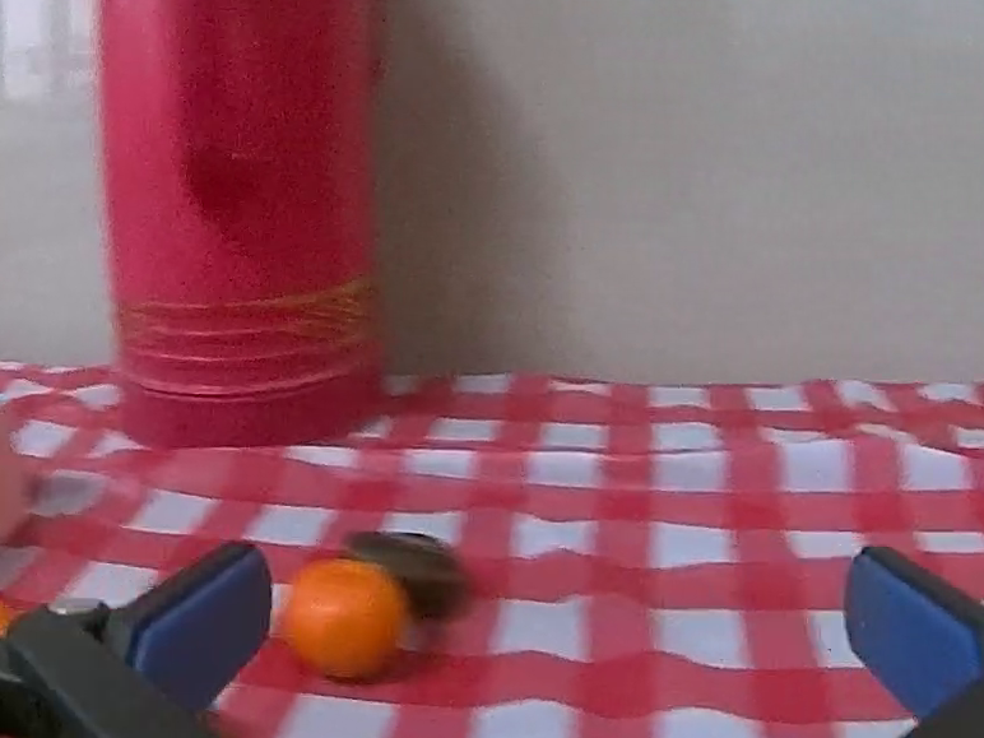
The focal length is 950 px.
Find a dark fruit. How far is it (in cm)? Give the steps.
Location: (412, 564)
Opposite edges: (377, 530), (459, 608)
Apparent size = √((459 - 377)² + (608 - 530)²) = 113 px
Physical size ≈ 4.0 cm
Depth = focal length · physical size / apparent size = 950 · 4.0 / 113 = 33.6 cm
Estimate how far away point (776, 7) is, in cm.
52.5
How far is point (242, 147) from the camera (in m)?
0.405
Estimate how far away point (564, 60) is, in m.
0.540
